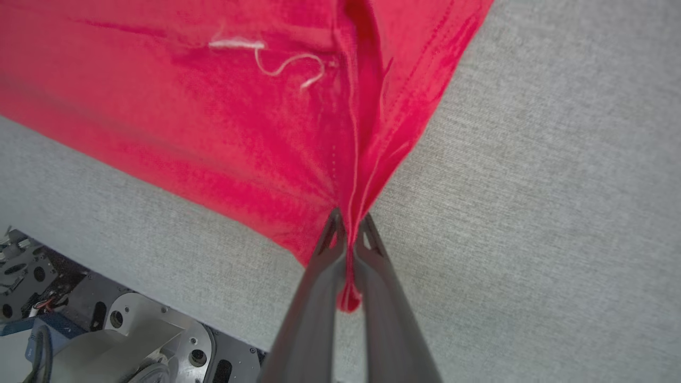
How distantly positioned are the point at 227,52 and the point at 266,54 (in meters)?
0.019

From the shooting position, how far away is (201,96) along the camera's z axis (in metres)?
0.129

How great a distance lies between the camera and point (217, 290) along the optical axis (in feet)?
0.512

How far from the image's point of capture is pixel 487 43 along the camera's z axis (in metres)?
0.117

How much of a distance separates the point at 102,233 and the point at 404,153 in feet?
0.627

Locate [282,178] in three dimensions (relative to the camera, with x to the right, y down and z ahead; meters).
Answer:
(-0.028, -0.006, 0.128)

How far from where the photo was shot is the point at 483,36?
11.7 centimetres

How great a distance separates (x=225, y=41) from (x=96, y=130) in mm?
91

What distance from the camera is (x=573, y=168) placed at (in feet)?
0.386

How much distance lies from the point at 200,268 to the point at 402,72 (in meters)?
0.153

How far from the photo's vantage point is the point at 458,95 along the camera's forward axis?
0.394 ft

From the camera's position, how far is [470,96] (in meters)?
0.120

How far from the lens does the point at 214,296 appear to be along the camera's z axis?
158mm

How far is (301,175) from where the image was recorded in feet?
0.414

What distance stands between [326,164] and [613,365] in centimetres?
18.2

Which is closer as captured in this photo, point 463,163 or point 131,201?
point 463,163

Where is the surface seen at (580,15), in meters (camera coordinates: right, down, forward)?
(0.110, -0.080, 0.112)

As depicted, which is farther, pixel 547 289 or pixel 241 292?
pixel 241 292

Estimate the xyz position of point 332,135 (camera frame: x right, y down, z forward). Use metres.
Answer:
(-0.003, -0.025, 0.121)

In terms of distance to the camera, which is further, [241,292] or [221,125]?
[241,292]

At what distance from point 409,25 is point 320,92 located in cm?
4.9
